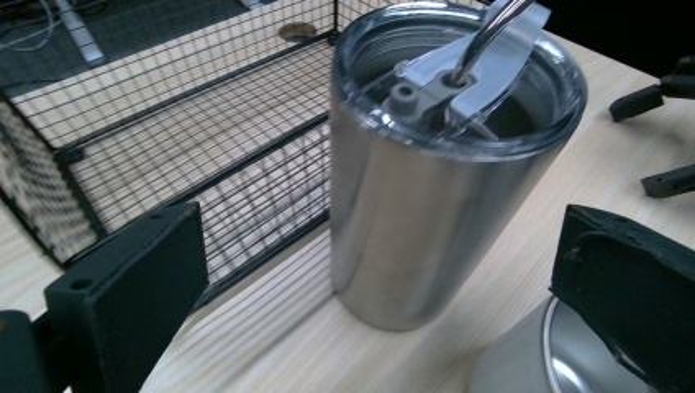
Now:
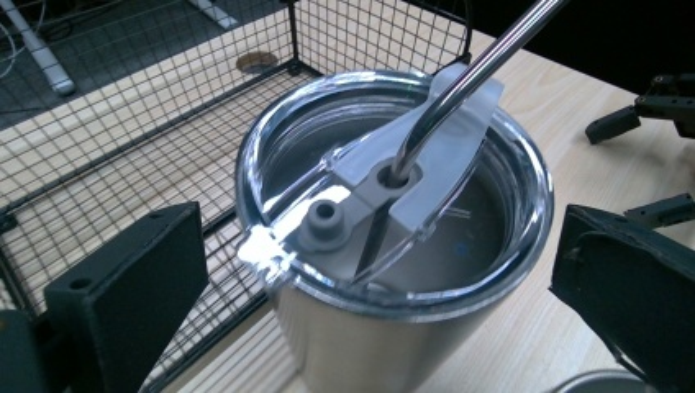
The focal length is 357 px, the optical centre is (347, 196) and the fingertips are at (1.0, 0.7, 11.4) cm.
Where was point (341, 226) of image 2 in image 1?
[416, 106]
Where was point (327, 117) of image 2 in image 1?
[395, 40]
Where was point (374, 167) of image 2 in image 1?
[438, 74]
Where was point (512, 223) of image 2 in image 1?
[549, 123]
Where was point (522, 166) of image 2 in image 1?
[560, 79]
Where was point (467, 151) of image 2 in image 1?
[515, 66]
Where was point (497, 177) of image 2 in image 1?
[537, 92]
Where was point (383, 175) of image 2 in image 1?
[445, 80]
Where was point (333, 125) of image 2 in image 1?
[399, 49]
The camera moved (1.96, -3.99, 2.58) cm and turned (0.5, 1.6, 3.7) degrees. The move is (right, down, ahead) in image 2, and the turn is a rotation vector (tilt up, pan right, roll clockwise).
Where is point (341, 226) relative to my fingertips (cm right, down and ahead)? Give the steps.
Match in image 1: (416, 106)
Lens distortion: small
With the camera's turn undone = (416, 106) rotated by (-0.5, -1.6, -3.7) degrees = (400, 106)
Disparity in y = 106 - 226 = -120 px
Pixels from centre = 106 - 196 = -90 px
Depth = (focal length × move down - pixels from centre × move ahead) / disparity = (357 × (-3.99) - (-90) × 2.58) / (-120) = (-1424.43 - (-232.2)) / (-120) = -1192.23 / (-120) = 9.9 cm
Right of the camera = (x - centre x) × depth / focal length = (341 - 347) × 9.9 / 357 = -0.2 cm
Down from the camera = (y - centre y) × depth / focal length = (226 - 196) × 9.9 / 357 = 0.8 cm
From the fingertips = (right, down, depth) - fingertips = (-0.2, 0.8, 9.9) - (1.0, 0.7, 11.4) = (-1.2, 0.1, -1.5) cm
Would the fingertips close on that exact spot? yes
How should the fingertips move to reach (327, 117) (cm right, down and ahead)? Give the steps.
Match in image 1: (395, 40)
Lens distortion: small
With the camera's turn undone = (395, 40) rotated by (-0.5, -1.6, -3.7) degrees = (375, 42)
Disparity in y = 42 - 117 = -75 px
Pixels from centre = 42 - 196 = -154 px
Depth = (focal length × move down - pixels from centre × move ahead) / disparity = (357 × (-3.99) - (-154) × 2.58) / (-75) = (-1424.43 - (-397.32)) / (-75) = -1027.11 / (-75) = 13.7 cm
Right of the camera = (x - centre x) × depth / focal length = (327 - 347) × 13.7 / 357 = -0.8 cm
Down from the camera = (y - centre y) × depth / focal length = (117 - 196) × 13.7 / 357 = -3.0 cm
From the fingertips = (right, down, depth) - fingertips = (-0.8, -3.0, 13.7) - (1.0, 0.7, 11.4) = (-1.8, -3.7, 2.3) cm
Would the fingertips close on that exact spot? no
